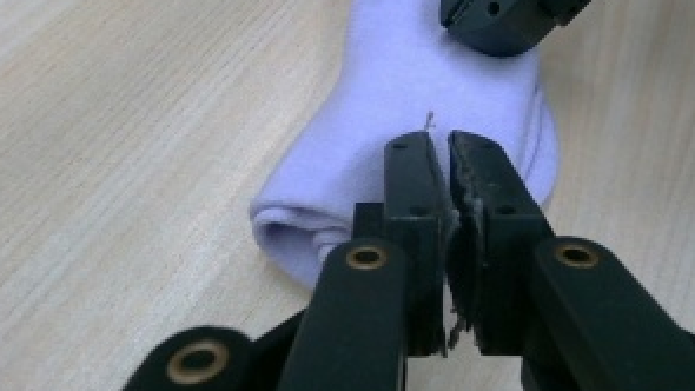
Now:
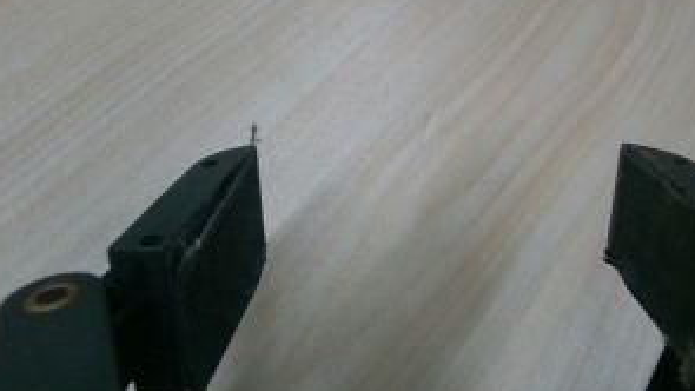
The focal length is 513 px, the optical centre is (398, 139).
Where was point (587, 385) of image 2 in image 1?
out of view
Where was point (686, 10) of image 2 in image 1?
[596, 177]
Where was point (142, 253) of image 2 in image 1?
on the gripper
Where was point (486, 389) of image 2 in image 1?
out of view
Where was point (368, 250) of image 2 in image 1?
out of view
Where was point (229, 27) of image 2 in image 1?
out of view
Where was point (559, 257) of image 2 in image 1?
out of view
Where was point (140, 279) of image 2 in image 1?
on the gripper
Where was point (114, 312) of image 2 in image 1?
on the gripper
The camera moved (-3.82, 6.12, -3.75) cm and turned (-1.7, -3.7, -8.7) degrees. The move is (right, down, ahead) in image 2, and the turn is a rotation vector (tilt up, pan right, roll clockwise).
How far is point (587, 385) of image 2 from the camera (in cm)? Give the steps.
In image 1: out of view, so can't triangulate
Depth ≈ 11.9 cm
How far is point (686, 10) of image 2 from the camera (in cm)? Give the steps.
In image 1: (596, 177)
Lens distortion: small
Corrected for the turn = (596, 177) rotated by (1.7, 3.7, 8.7) degrees = (627, 195)
Shift in y = 195 − 10 = 185 px
Pixels from centre = 195 − 139 = 56 px
Depth = (focal length × move down − pixels from centre × move ahead) / shift = (513 × 6.12 − 56 × (-3.75)) / 185 = (3139.56 − (-210)) / 185 = 3349.56 / 185 = 18.1 cm
